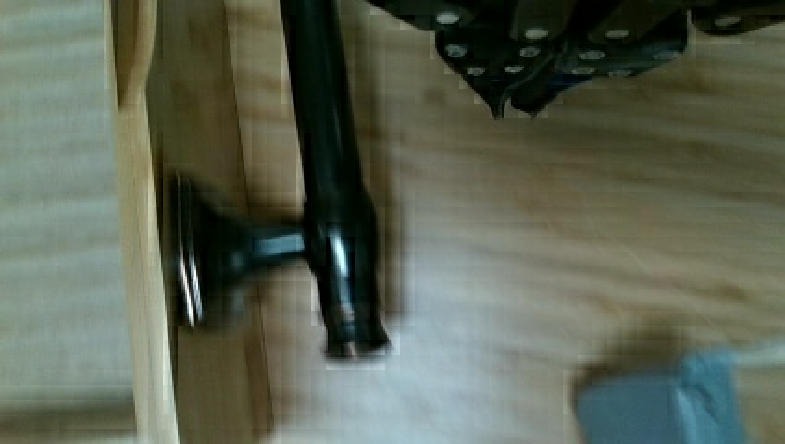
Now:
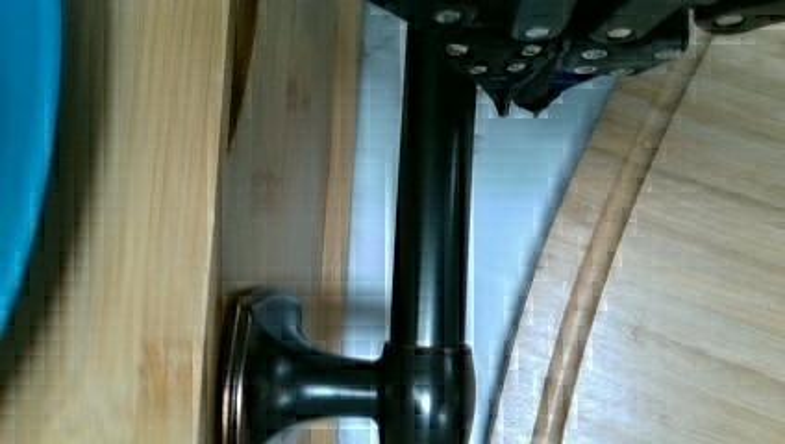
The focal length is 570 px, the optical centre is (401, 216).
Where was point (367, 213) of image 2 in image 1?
out of view
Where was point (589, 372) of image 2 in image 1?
out of view
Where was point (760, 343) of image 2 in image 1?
[101, 250]
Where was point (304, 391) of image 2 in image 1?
moved
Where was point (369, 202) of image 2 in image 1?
out of view
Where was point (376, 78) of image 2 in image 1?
out of view
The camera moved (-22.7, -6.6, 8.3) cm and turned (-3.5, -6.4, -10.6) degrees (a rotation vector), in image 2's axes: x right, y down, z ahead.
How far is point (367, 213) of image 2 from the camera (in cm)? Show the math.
In image 1: out of view, so can't triangulate
Depth by eye ≈ 21.4 cm
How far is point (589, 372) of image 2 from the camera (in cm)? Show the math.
In image 1: out of view, so can't triangulate
Depth by eye ≈ 20.0 cm
